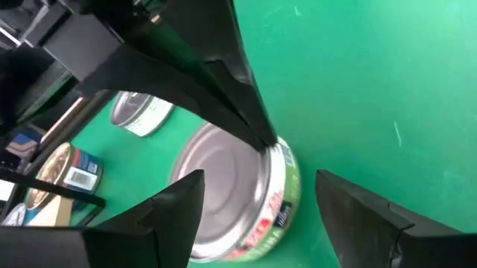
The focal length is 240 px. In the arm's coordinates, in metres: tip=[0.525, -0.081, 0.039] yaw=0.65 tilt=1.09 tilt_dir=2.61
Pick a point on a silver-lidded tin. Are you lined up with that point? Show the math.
Silver-lidded tin: at (235, 197)
Where the gripper would land, going straight down: (270, 183)
Gap right in the image ≈ -0.021 m
Gap up in the image ≈ -0.003 m
Image right, in the arm's axes = (cos(yaw), sin(yaw)) = (cos(0.65), sin(0.65)) = (0.796, 0.605)
Image up, in the arm's axes = (-sin(yaw), cos(yaw)) = (-0.605, 0.796)
Move = gap right · image right + gap up · image up = -0.021 · (0.796, 0.605) + (-0.003) · (-0.605, 0.796) = (-0.015, -0.015) m
Goal = tip + move = (0.525, -0.081) + (-0.015, -0.015) = (0.510, -0.096) m
Length of the move = √((-0.015)² + (-0.015)²) = 0.021 m
Lined up (within 0.02 m)? 0.021 ≥ 0.02, so no
